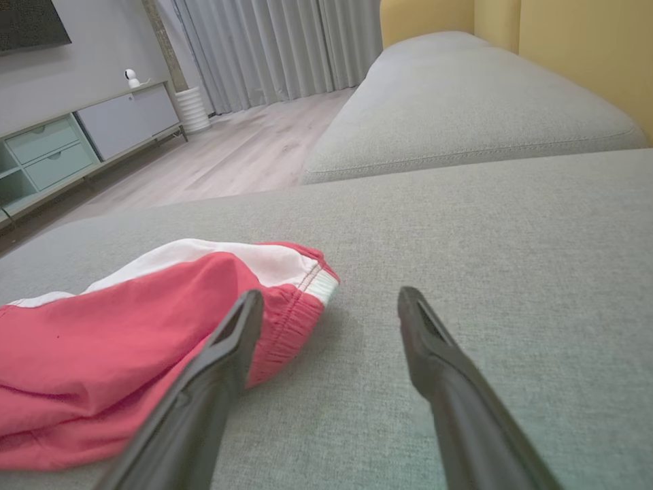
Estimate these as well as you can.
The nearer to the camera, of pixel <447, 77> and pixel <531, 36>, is pixel <447, 77>.
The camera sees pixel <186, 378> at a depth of 0.07 meters.
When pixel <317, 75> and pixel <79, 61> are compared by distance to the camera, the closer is pixel <79, 61>.
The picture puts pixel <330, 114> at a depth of 2.60 meters.
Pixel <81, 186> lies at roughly 2.37 meters from the camera.
